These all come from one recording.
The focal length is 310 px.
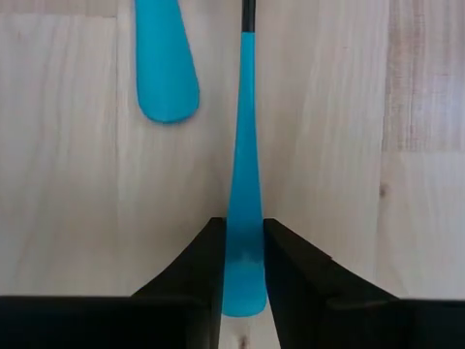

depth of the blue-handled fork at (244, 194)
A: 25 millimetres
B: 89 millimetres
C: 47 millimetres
B
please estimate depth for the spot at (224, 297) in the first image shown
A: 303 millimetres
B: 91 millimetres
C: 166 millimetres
B
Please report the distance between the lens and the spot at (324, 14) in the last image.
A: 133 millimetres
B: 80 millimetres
B
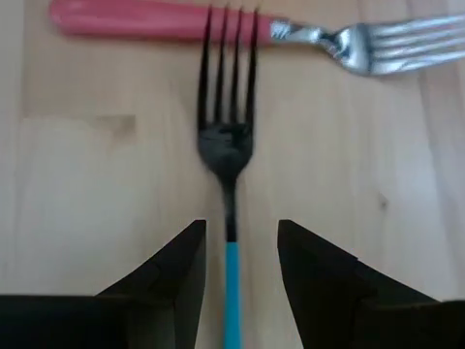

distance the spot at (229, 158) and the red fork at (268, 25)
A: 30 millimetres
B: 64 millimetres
B
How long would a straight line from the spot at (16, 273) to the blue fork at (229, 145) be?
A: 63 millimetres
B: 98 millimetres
B
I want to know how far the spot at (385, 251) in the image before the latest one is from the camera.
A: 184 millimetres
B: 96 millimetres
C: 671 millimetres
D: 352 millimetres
B
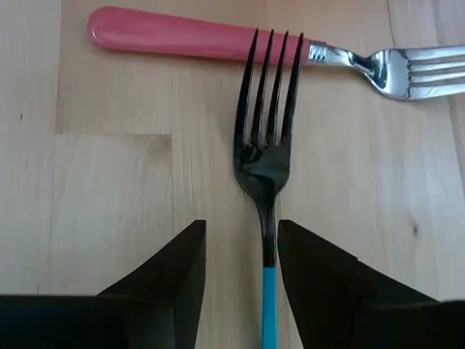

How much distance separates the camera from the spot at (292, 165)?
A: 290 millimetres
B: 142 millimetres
B
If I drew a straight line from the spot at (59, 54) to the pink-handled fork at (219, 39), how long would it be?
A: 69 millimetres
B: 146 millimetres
A
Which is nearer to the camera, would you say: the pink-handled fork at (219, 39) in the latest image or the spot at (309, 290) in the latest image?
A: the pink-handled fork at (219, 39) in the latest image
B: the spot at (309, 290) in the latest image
B
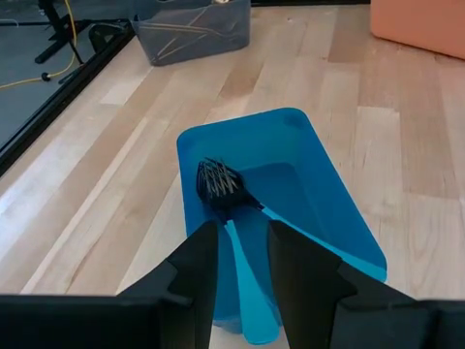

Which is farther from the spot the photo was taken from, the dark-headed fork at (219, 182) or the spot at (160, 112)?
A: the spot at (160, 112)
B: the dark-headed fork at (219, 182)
A
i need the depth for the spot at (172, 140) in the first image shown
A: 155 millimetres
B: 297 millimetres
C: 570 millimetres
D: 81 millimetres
D
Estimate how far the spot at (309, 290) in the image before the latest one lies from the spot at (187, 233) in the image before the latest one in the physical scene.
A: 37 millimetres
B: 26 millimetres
A
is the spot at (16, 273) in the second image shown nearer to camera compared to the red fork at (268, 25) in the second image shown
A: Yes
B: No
A
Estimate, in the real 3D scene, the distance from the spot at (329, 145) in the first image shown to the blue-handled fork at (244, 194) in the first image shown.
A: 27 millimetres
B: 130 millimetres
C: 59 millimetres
A
